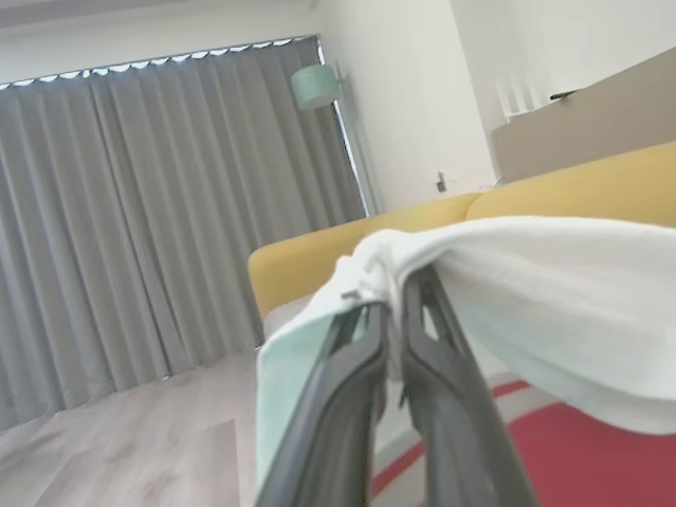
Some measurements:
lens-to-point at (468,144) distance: 2.06 m.
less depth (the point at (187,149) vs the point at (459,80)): The point at (459,80).
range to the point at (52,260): 3.36 m.
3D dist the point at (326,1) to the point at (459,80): 1.80 m.
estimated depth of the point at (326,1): 3.38 m.
